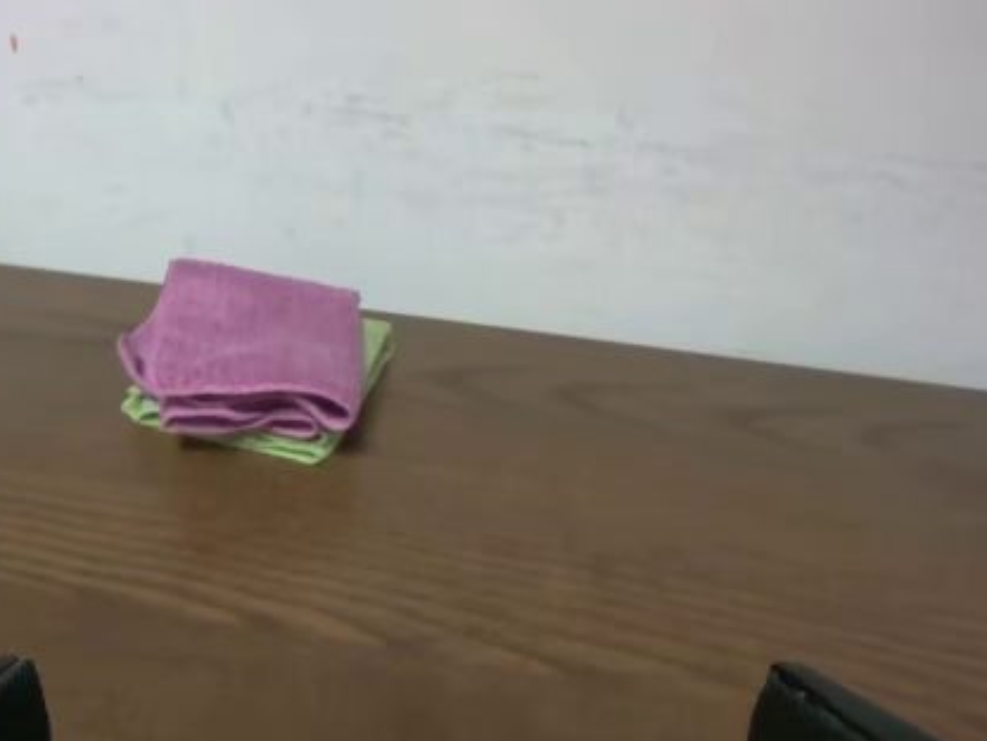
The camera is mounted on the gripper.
### Please say distance from gripper finger tip until the green cloth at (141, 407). Use mm. Tell me briefly.
It measures 389 millimeters.

